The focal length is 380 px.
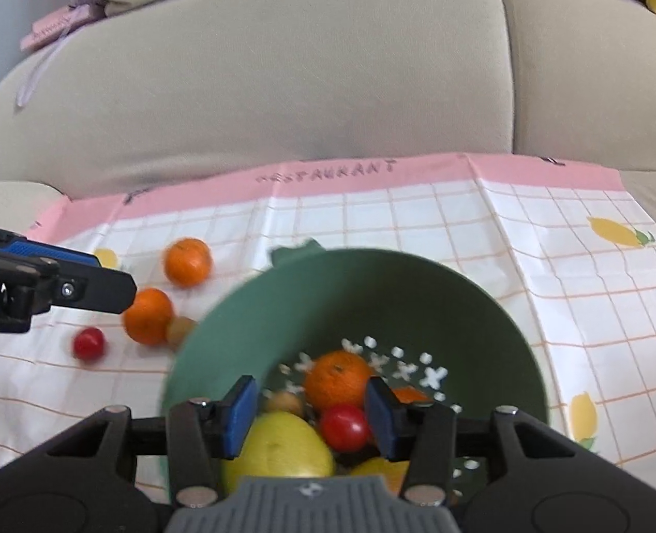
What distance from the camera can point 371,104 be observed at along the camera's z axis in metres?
0.477

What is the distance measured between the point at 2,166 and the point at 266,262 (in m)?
0.642

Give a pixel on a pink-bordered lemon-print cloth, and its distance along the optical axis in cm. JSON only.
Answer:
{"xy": [550, 266], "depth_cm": 31.2}

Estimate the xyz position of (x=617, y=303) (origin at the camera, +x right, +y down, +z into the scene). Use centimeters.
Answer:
(25.8, 2.8, 27.4)

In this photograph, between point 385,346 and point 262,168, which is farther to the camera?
point 262,168

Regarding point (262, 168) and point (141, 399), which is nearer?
point (141, 399)

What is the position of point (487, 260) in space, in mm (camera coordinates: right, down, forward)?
(139, -7, 320)

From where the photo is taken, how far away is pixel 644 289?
27.7cm

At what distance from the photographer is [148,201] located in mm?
477

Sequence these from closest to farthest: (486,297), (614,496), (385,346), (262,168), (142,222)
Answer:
(614,496) → (486,297) → (385,346) → (142,222) → (262,168)

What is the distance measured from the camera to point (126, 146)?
0.521 metres

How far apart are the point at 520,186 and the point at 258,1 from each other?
410 millimetres

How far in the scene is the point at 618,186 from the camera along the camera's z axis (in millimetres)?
393

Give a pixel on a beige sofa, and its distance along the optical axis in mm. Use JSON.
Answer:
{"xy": [265, 74], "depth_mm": 470}

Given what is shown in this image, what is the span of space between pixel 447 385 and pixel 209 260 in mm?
226

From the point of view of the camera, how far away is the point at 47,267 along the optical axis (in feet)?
0.364

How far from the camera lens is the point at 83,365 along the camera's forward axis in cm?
29.4

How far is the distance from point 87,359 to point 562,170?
1.847 feet

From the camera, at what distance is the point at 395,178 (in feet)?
1.414
